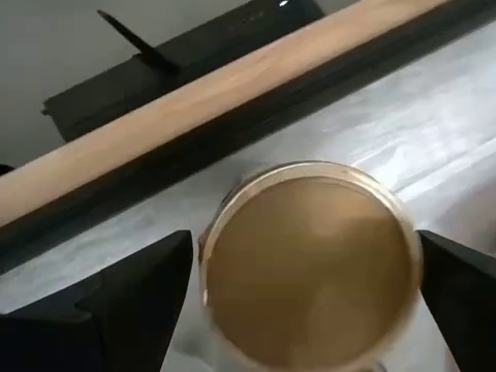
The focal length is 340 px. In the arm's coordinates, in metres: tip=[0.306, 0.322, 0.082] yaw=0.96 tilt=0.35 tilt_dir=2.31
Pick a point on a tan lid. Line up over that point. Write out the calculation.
Tan lid: pixel (306, 266)
Going straight down, the gripper lands at: (305, 247)
Offset right in the picture ≈ -0.003 m
Offset up in the picture ≈ -0.003 m
Picture right, in the arm's axes = (cos(yaw), sin(yaw)) = (cos(0.96), sin(0.96)) = (0.574, 0.819)
Picture up, in the arm's axes = (-sin(yaw), cos(yaw)) = (-0.819, 0.574)
Move = offset right × picture right + offset up × picture up = -0.003 × (0.574, 0.819) + (-0.003) × (-0.819, 0.574) = (0.001, -0.004) m
New position = tip + move = (0.306, 0.322) + (0.001, -0.004) = (0.307, 0.318) m
Length of the move = √(0.001² + (-0.004)²) = 0.004 m
Lined up to begin with (within 0.02 m)? 0.004 < 0.02, so yes
